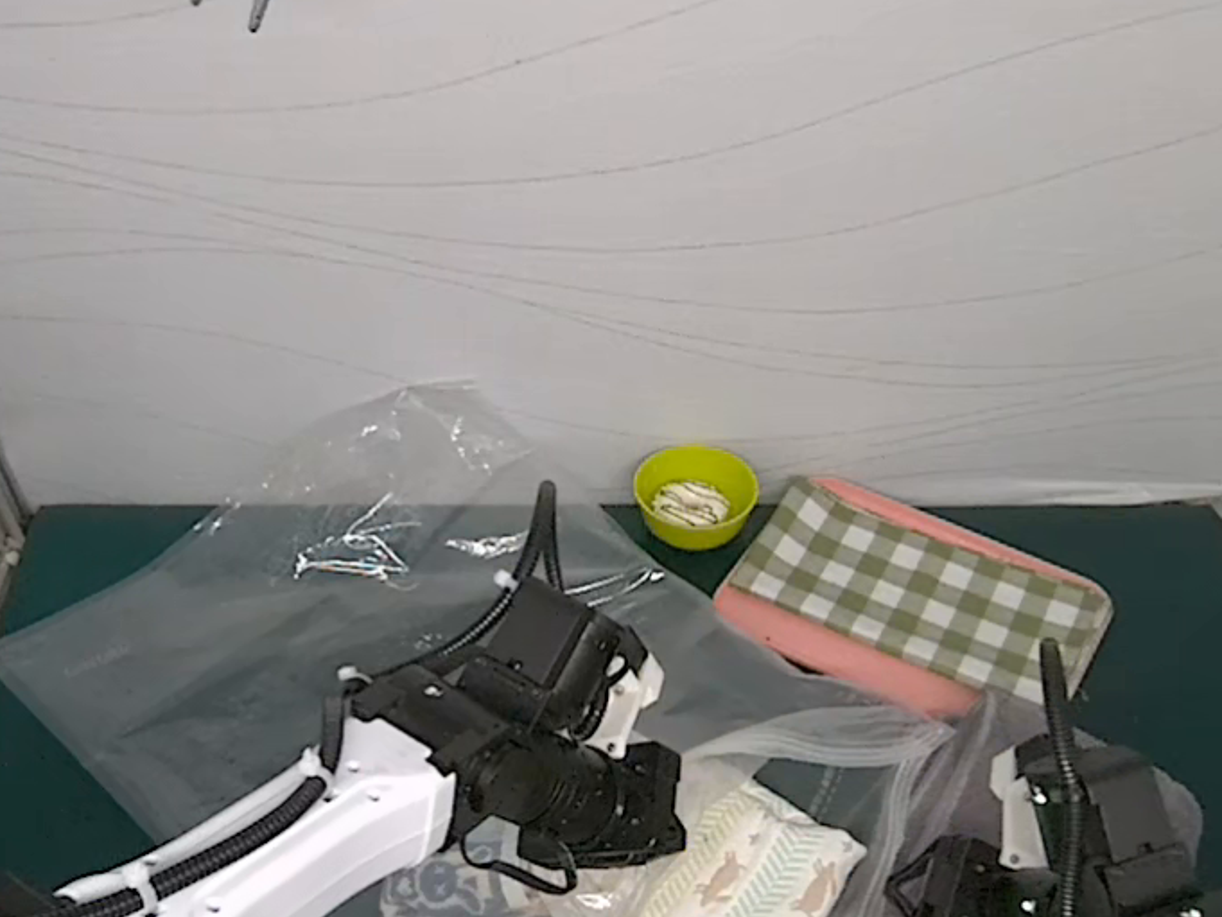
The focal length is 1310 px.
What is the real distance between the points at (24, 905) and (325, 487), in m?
0.73
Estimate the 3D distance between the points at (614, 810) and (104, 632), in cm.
57.6
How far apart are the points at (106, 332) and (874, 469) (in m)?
0.70
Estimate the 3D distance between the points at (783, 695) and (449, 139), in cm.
49.7
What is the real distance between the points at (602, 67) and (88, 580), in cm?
63.0
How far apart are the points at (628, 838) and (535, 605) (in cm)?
15.4
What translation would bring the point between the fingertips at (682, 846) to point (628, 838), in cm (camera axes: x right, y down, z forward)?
-3.8, -2.0, -9.7
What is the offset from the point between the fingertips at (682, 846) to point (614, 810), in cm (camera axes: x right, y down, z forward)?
-4.6, -3.6, -9.3
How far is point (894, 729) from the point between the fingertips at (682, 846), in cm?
19.0
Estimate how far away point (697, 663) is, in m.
1.08
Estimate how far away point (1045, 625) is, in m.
1.15
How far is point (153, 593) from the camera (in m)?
1.16
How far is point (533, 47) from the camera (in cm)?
93.4
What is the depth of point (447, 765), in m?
0.60
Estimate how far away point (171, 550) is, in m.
1.18
